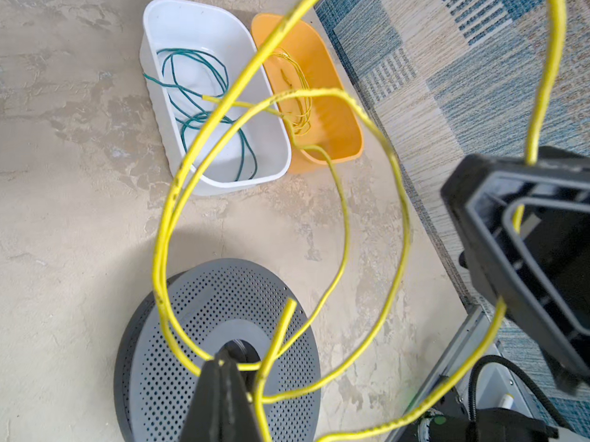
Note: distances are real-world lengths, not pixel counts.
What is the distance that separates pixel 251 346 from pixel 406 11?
2.182 feet

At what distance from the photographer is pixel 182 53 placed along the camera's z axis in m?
0.42

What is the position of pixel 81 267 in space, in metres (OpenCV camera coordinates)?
(-0.213, 0.045, 0.279)

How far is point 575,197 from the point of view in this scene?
0.12 meters

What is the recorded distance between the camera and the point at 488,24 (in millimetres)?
601

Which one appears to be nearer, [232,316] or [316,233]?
[232,316]

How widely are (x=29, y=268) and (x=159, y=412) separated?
17.0 centimetres

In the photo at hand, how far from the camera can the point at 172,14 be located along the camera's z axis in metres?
0.38

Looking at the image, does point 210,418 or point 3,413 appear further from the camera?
point 3,413

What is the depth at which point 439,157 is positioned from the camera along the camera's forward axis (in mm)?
718

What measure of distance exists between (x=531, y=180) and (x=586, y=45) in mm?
597

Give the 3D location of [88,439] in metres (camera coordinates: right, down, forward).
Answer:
(-0.181, 0.181, 0.254)

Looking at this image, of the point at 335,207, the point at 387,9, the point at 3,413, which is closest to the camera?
the point at 3,413

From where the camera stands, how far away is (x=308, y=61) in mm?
574

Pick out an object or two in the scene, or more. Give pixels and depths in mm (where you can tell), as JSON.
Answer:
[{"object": "perforated spool", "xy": [217, 298], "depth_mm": 298}, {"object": "yellow cable", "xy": [546, 74]}, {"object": "white bin", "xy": [166, 142]}]

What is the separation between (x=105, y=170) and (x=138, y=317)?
0.16 metres

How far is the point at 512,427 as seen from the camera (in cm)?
44.0

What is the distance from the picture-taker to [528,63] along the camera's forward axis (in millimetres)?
592
